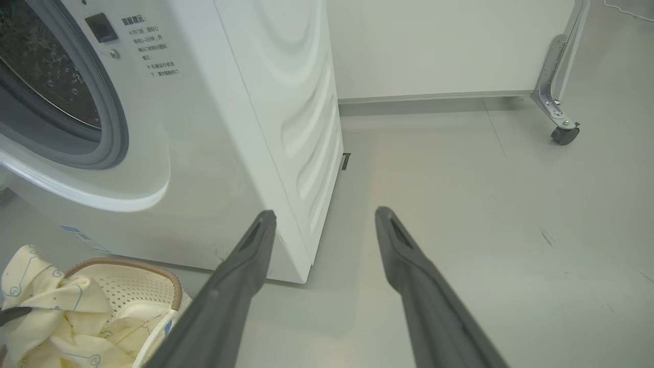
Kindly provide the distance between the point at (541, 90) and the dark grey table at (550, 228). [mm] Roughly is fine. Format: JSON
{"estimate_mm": null}
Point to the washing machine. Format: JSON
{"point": [286, 101]}
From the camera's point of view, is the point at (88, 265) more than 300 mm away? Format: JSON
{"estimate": true}
